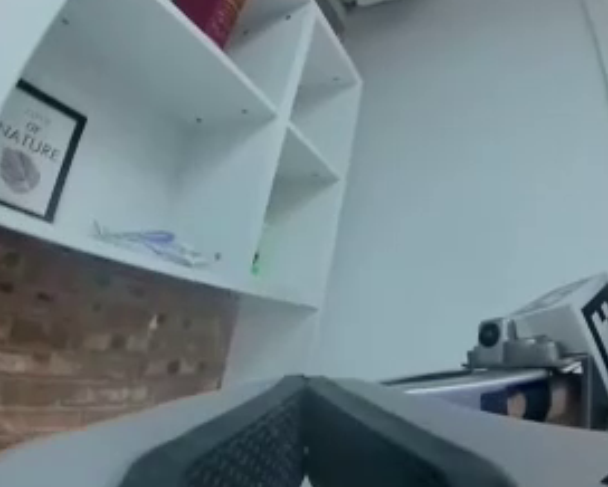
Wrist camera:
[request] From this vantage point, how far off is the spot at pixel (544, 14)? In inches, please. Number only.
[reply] 38.6
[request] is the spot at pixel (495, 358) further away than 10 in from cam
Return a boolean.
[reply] False
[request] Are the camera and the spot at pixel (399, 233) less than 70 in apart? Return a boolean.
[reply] True
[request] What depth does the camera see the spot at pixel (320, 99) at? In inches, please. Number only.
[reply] 37.2
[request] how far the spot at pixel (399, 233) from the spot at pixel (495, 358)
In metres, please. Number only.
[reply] 0.915
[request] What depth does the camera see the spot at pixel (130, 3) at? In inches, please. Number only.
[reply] 14.4
